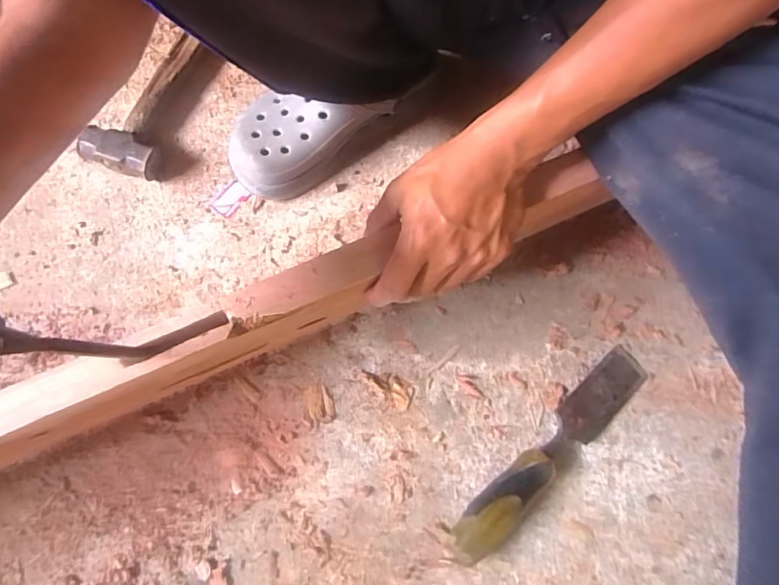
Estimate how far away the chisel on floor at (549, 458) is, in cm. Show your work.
Edges: (633, 357), (455, 558)
Real size ~ 23.4 cm
Apparent size = sqrt((633 - 455)**2 + (558 - 357)**2) = 268 px
Focal length ~ 480 px
Distance = focal length * real size / apparent size = 480 * 23.4 / 268 = 41.9 cm
